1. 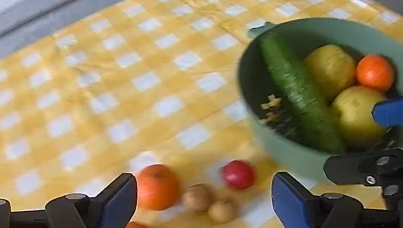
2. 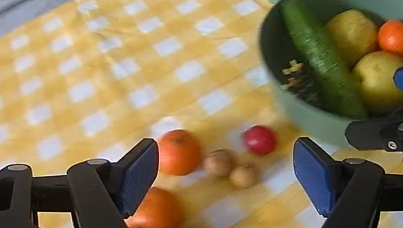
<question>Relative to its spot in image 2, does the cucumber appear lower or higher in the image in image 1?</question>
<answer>lower</answer>
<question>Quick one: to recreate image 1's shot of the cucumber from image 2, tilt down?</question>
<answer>no</answer>
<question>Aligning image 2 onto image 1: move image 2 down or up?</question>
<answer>down</answer>
